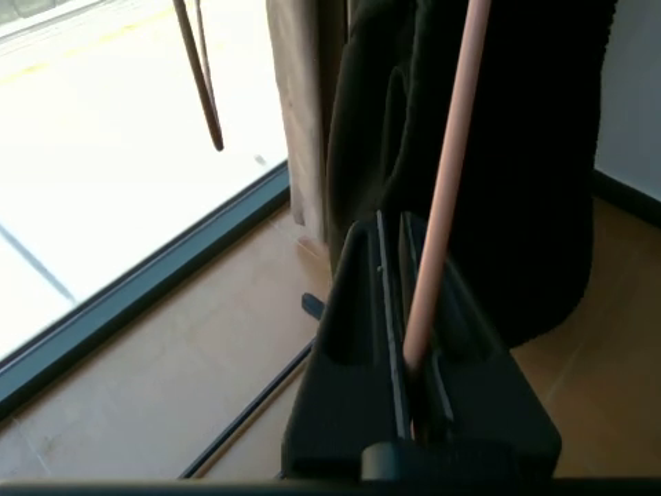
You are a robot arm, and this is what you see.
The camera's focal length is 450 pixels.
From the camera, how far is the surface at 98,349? 1.312 m
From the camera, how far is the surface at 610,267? 1.284 m
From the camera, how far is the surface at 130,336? 1.329 m
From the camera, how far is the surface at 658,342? 1.114 m
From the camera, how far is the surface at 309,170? 1.371 m
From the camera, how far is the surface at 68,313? 1.346 m
